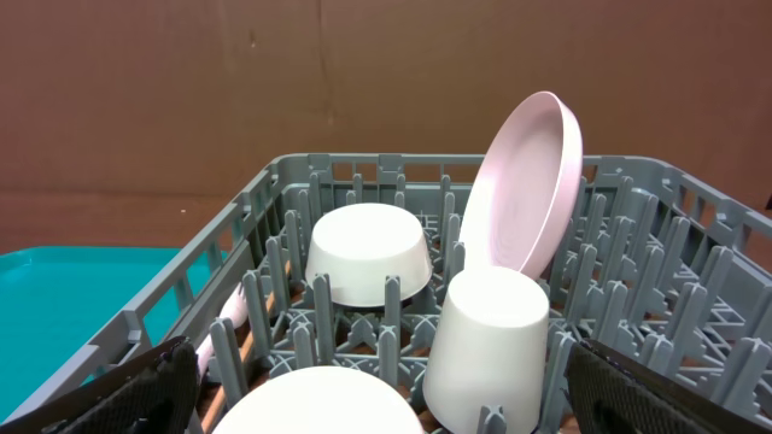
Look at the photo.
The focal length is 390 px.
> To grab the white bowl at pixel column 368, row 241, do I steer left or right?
Left!
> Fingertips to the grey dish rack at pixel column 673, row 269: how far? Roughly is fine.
My estimate: 40cm.
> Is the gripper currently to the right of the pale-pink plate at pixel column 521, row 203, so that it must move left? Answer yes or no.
No.
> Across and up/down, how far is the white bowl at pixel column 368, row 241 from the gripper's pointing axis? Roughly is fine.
In gripper coordinates, pointing the fingers straight at the white bowl at pixel column 368, row 241 calls for a shift of 1cm to the left and 8cm down.
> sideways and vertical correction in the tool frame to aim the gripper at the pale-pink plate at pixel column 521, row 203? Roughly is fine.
You'd move 12cm to the right and 6cm down.
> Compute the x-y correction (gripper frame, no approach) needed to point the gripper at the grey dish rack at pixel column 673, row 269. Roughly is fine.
The gripper should go 28cm to the right and 13cm down.
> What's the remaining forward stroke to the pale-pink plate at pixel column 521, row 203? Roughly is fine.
About 25cm along the axis.
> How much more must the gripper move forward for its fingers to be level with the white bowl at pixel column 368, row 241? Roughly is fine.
Estimated 21cm.
